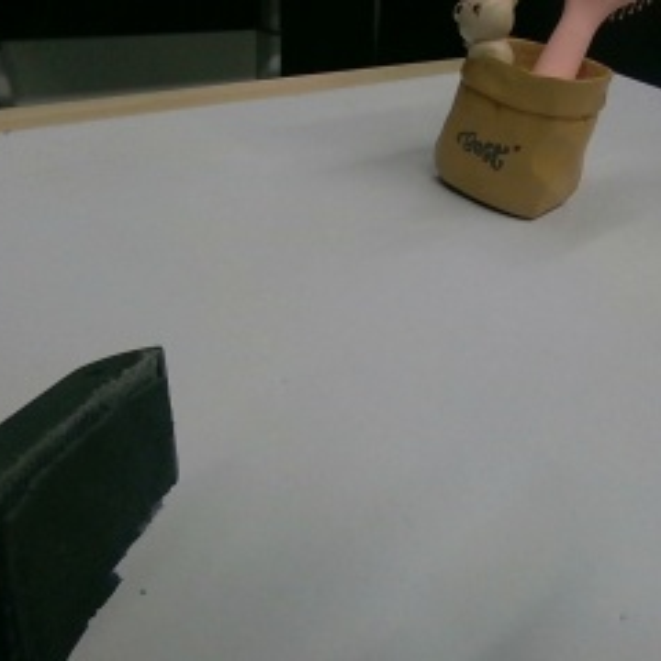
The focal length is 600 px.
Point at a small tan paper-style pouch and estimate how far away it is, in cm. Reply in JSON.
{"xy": [521, 119], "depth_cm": 30.0}
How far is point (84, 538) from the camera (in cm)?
6.7
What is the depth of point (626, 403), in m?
0.218
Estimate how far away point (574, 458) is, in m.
0.192
